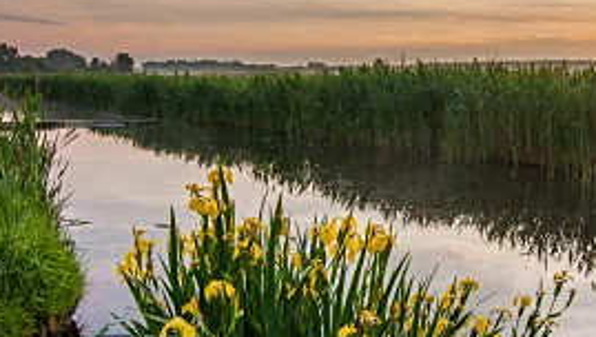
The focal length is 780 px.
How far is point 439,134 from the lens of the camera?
16.3 meters

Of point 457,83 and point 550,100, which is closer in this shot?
point 550,100

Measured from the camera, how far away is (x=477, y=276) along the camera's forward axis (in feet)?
23.7

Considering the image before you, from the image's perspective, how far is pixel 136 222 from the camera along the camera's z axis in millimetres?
10170

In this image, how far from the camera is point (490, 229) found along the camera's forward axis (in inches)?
362

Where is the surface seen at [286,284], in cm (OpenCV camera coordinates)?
(-3, 42, 294)

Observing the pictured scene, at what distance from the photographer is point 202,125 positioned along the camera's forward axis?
89.6ft

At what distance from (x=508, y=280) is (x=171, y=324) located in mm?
5101

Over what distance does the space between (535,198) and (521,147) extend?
3.12m

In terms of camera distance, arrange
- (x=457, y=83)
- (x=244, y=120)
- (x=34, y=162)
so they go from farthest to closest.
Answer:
(x=244, y=120) → (x=457, y=83) → (x=34, y=162)

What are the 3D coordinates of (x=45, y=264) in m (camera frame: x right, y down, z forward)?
(-1.77, 0.69, 6.13)

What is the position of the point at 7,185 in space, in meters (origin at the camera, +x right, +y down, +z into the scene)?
(-2.41, 0.13, 7.27)

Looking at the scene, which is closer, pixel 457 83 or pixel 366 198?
pixel 366 198

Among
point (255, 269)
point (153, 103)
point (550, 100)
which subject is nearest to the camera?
point (255, 269)

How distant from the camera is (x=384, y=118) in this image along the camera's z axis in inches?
699

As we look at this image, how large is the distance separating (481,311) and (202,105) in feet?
75.8

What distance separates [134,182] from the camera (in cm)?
1398

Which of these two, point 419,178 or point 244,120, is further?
point 244,120

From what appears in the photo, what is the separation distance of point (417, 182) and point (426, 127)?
3.88 metres

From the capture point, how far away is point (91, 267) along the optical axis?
8.09 metres

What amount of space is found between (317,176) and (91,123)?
1612cm

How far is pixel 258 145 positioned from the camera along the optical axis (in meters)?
20.2

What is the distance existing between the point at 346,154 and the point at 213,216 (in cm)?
1445
